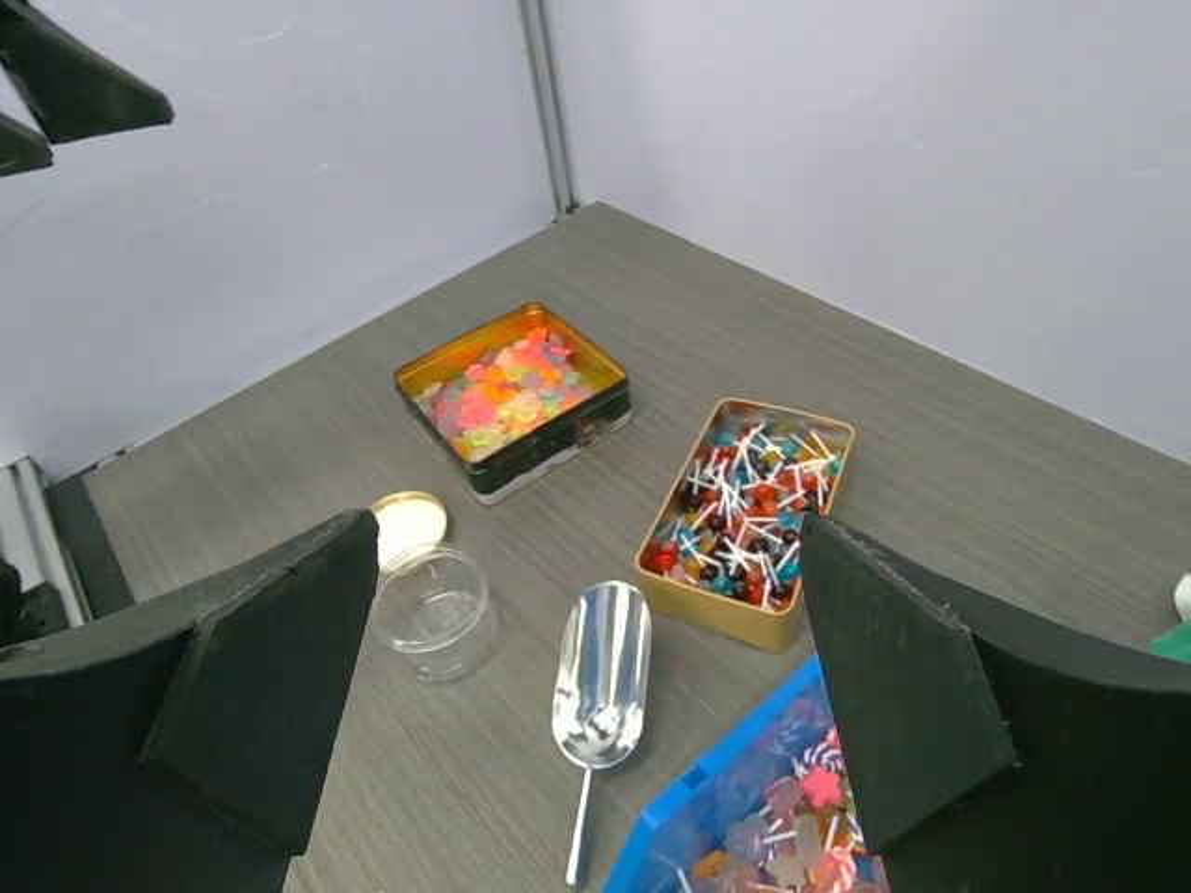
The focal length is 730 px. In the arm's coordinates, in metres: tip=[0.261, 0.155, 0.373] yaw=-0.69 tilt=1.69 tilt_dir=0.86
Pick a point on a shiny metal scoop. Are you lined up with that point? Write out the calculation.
Shiny metal scoop: pixel (598, 720)
Where the gripper would land if lowered straight down: below the picture
Error right in the picture ≈ -0.031 m
Error up in the picture ≈ 0.118 m
Picture right, in the arm's axes = (cos(yaw), sin(yaw)) = (cos(-0.69), sin(-0.69)) = (0.771, -0.637)
Picture up, in the arm's axes = (-sin(yaw), cos(yaw)) = (0.637, 0.771)
Move = error right × picture right + error up × picture up = -0.031 × (0.771, -0.637) + 0.118 × (0.637, 0.771) = (0.051, 0.111) m
New position = tip + move = (0.261, 0.155) + (0.051, 0.111) = (0.312, 0.266) m
Length of the move = √(0.051² + 0.111²) = 0.122 m
Lined up (within 0.02 m)? 0.122 ≥ 0.02, so no
